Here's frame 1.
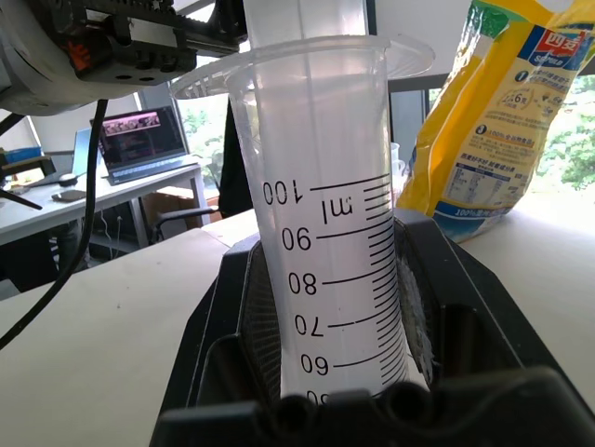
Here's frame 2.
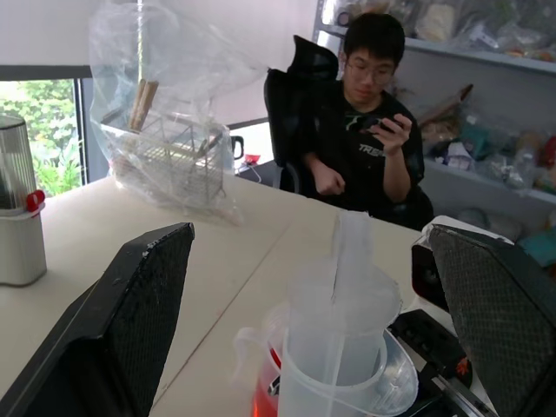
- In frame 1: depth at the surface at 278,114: 7.4cm
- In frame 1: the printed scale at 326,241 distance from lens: 7.6cm
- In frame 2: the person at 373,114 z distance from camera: 99.5cm
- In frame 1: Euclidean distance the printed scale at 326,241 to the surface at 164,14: 10.8cm
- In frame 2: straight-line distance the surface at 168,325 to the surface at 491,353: 7.2cm
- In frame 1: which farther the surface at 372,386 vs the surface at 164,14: the surface at 164,14
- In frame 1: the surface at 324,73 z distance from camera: 7.1cm
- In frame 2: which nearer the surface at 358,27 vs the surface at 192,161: the surface at 192,161
